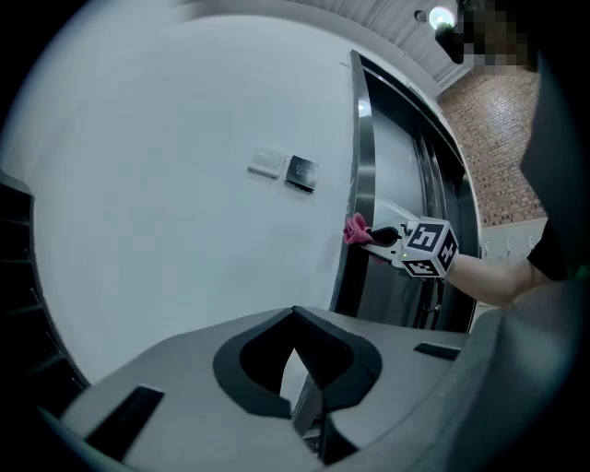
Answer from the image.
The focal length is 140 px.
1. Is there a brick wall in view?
Yes, on the right.
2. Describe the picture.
A fisheye view shows a white wall with two square plates, a dark-framed door, a brick wall, and a person's arm with a marker cube at the wrist near a gripping tool holding something pink.
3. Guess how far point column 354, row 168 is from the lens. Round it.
about 40 centimeters
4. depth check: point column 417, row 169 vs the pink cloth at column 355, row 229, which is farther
point column 417, row 169
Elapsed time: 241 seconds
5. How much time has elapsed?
The elapsed time is 241 seconds.
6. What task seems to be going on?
Someone seems to be using a hand-held gripper to move a pink item near a door.
